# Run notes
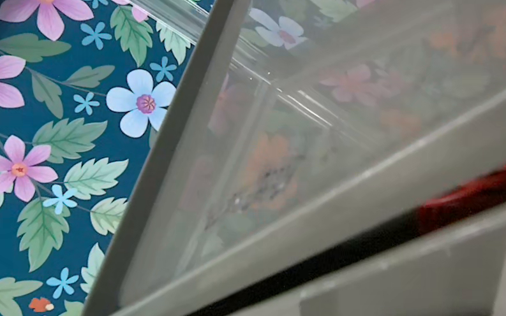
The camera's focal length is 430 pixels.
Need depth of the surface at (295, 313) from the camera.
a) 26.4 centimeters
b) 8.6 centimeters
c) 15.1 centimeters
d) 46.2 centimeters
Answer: b
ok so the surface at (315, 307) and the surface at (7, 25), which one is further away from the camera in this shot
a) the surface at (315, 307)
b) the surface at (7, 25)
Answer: b
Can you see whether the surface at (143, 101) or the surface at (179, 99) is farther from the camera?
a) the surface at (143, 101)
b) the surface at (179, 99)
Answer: a
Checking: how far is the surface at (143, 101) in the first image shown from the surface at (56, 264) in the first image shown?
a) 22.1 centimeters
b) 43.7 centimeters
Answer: a
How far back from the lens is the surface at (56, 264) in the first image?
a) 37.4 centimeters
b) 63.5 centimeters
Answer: b
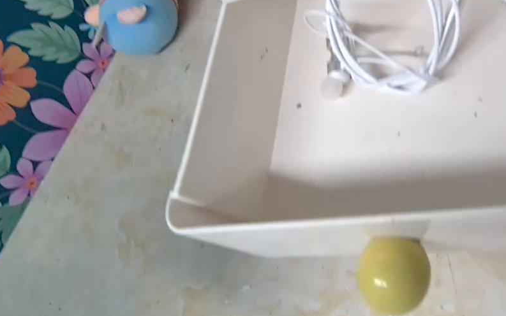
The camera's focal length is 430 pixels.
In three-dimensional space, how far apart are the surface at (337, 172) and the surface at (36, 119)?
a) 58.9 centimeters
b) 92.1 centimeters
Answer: a
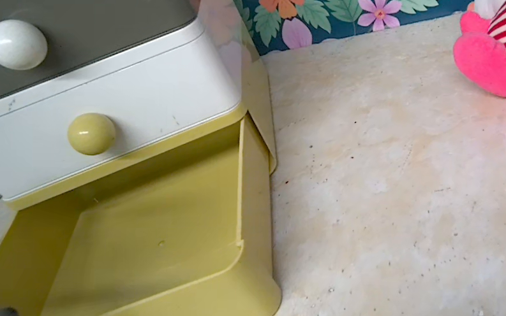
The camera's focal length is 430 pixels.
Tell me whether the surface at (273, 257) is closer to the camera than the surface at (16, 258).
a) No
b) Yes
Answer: b
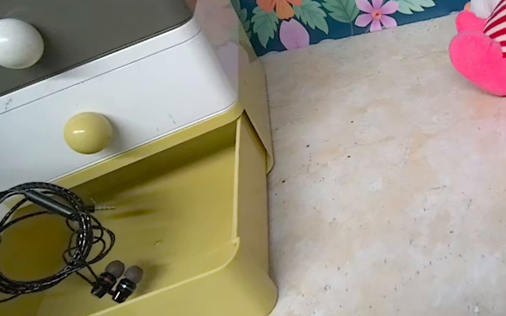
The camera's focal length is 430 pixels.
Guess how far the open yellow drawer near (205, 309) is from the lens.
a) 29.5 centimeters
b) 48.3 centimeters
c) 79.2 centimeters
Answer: a
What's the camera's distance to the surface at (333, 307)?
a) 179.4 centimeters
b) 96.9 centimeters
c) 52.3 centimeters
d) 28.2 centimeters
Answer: d
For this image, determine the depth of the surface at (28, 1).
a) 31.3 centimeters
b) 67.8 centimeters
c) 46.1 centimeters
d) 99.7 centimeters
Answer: a
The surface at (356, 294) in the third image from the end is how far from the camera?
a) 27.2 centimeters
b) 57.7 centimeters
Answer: a
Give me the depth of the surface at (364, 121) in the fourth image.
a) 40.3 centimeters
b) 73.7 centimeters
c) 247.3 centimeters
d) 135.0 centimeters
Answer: a
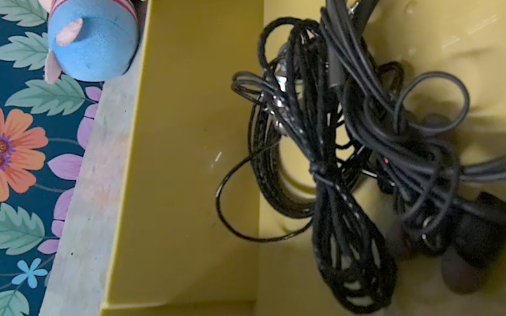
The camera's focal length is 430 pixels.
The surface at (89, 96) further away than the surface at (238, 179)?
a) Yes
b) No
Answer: a
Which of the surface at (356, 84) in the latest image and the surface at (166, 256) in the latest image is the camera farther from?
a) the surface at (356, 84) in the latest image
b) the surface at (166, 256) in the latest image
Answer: b
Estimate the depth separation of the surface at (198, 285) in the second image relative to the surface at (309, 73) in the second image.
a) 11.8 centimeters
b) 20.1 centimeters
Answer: a
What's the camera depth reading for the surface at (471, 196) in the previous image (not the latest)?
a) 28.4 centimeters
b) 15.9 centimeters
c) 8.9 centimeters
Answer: a
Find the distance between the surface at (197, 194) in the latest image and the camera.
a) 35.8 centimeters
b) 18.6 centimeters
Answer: b
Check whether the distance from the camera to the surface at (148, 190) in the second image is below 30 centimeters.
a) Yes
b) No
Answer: b
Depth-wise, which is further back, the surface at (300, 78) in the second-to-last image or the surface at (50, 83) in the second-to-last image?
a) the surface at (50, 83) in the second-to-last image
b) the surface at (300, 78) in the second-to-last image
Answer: b
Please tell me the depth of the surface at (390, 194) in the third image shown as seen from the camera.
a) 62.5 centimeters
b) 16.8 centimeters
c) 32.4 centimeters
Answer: c
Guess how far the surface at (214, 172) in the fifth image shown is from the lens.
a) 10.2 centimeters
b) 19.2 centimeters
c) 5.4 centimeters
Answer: b
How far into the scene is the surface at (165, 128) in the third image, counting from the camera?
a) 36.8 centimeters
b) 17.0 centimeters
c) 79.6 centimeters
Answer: a
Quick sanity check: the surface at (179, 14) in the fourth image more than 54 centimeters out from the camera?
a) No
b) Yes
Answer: a
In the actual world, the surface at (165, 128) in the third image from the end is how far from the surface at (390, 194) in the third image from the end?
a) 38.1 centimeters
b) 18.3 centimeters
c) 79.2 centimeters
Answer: b
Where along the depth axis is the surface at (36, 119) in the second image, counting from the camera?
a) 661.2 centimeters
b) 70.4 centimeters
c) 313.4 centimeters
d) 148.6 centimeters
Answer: b
